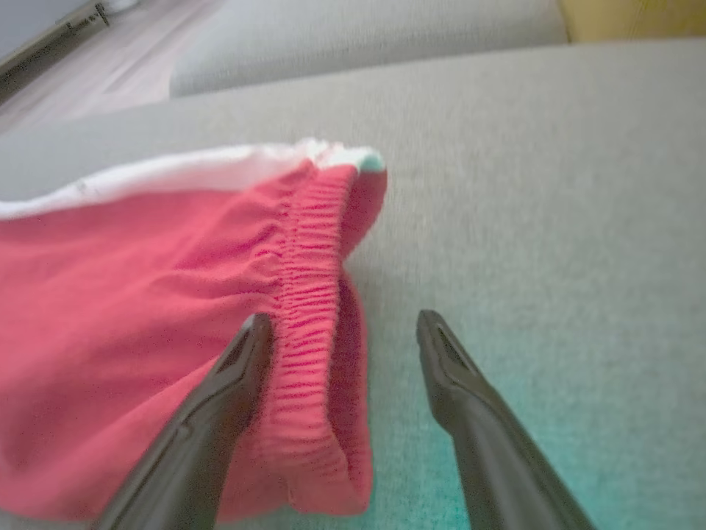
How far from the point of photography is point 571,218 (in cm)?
15.4

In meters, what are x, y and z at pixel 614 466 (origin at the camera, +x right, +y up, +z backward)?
(0.074, -0.057, -0.098)

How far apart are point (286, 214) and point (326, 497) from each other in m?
0.083

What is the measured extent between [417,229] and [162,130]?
243 millimetres

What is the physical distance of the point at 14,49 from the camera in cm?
187.8

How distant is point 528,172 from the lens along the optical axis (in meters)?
0.176

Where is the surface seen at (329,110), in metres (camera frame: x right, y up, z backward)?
(-0.017, 0.107, -0.260)

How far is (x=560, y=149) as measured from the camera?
0.606ft

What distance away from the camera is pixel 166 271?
12.6cm

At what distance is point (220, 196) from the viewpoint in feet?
0.478

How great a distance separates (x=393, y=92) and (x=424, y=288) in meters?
0.175

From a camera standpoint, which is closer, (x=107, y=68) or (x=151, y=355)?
(x=151, y=355)

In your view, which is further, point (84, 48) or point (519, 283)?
point (84, 48)

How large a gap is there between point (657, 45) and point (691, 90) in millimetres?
81

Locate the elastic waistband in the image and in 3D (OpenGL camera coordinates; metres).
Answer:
(308, 294), at (-0.013, -0.009, -0.104)

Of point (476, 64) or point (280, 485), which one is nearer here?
point (280, 485)

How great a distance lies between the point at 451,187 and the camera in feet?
0.583

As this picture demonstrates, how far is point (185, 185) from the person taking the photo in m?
0.149
